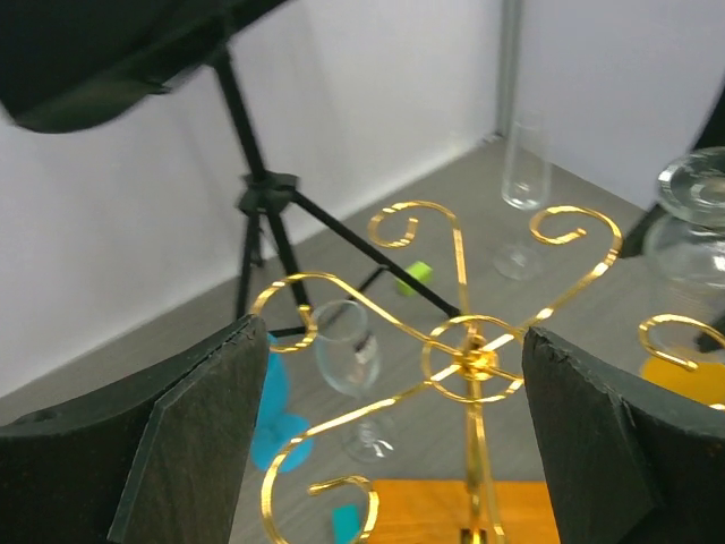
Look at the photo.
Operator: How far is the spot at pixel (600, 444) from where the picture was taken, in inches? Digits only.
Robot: 3.4
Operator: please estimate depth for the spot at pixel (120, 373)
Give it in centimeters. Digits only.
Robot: 71.1
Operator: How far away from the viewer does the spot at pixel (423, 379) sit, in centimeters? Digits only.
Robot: 61.8
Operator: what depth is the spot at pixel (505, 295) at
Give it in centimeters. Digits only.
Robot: 69.8
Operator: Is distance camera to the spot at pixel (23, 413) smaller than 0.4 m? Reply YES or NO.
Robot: NO
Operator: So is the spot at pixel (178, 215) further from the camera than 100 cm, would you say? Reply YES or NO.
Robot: NO
